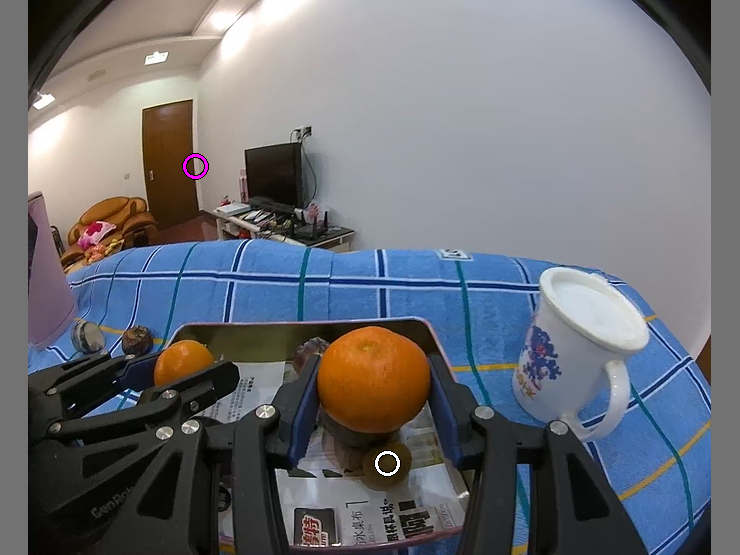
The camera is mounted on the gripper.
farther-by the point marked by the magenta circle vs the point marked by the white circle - 3.079 meters
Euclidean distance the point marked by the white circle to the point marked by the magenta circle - 4.775 meters
